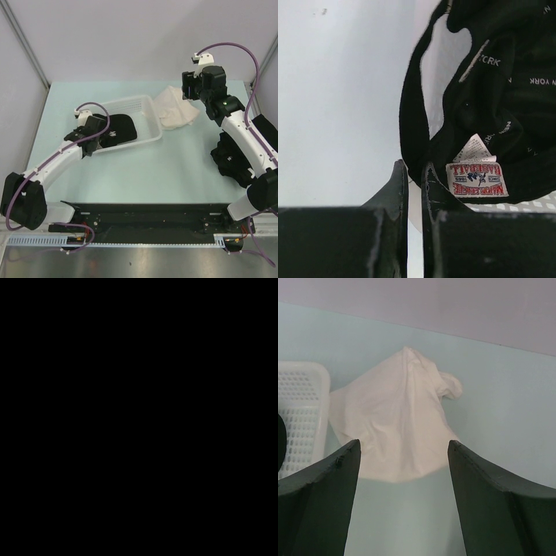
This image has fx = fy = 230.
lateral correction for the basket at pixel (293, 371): 18.8 centimetres to the left
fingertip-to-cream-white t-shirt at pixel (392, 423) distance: 23.9 centimetres
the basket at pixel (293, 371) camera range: 39.6 centimetres
